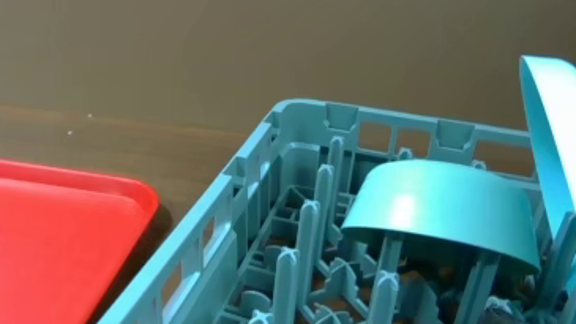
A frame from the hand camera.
deeper object, pixel <177, 252> vs pixel <3, 82>: Pixel <3, 82>.
pixel <434, 100> z-depth: 58.4 cm.
true distance pixel <237, 7> to pixel <3, 82>: 34.2 cm.
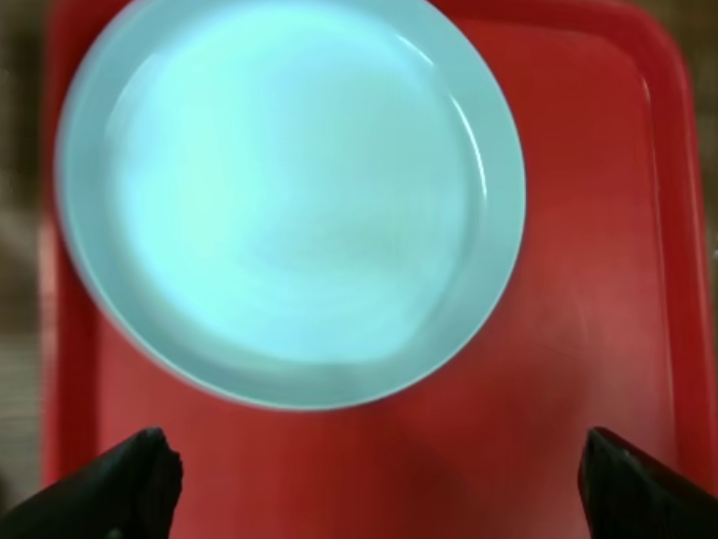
deeper object, pixel <155, 360> vs pixel <457, 98>: Pixel <457, 98>.
pixel <370, 315> z-depth: 22.4 cm.
true distance pixel <224, 472> to pixel <114, 208>: 11.4 cm.
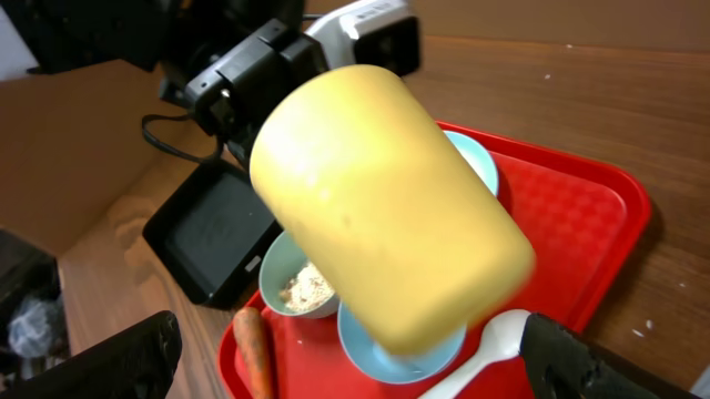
deeper object, pixel <485, 239> vs pixel <673, 136>: Pixel <673, 136>.
pixel <487, 224> z-depth: 10.4 cm.
true distance pixel <490, 204> to pixel <518, 242>: 1.4 cm.
